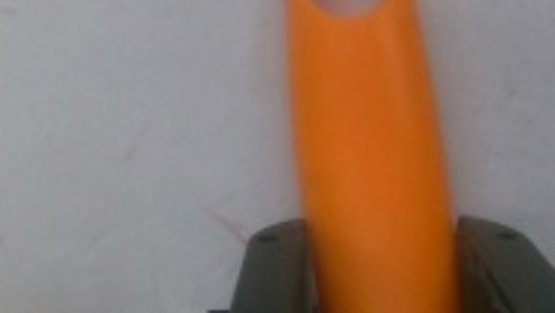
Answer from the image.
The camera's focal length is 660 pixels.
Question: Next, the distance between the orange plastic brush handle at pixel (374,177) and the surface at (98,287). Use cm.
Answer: 5.5 centimeters

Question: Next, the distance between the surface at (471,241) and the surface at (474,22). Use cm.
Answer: 5.9 centimeters

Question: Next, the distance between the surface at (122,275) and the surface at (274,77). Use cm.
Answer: 4.6 centimeters

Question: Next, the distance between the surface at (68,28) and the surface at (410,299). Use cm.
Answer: 9.3 centimeters

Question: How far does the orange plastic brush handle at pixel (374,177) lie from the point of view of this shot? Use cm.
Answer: 8.9 centimeters

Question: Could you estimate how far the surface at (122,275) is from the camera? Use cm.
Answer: 11.5 centimeters

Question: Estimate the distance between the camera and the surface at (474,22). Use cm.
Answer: 12.9 centimeters

